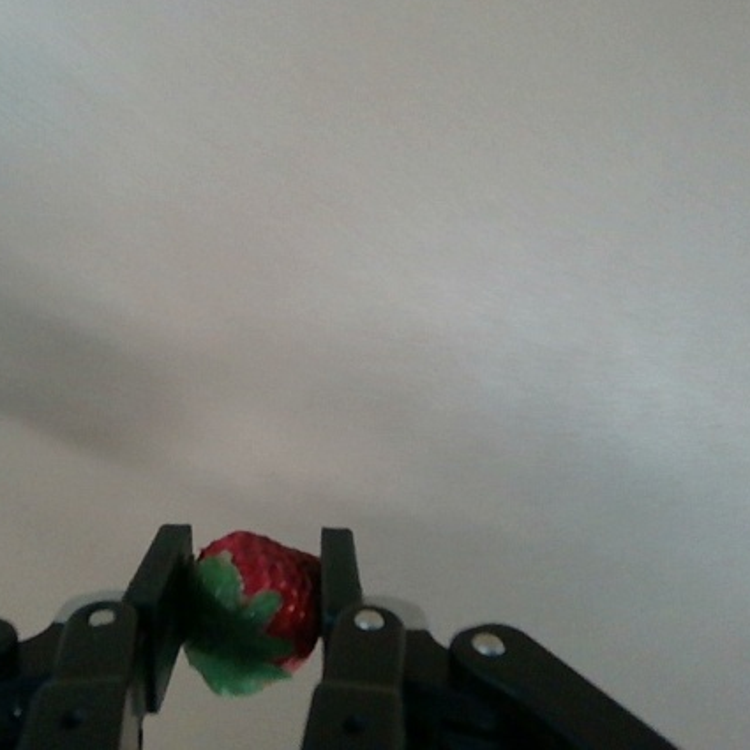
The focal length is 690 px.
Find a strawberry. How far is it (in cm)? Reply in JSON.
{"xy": [251, 611], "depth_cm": 13.5}
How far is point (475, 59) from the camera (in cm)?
23.2
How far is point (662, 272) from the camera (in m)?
0.250
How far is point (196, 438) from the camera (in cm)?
24.7
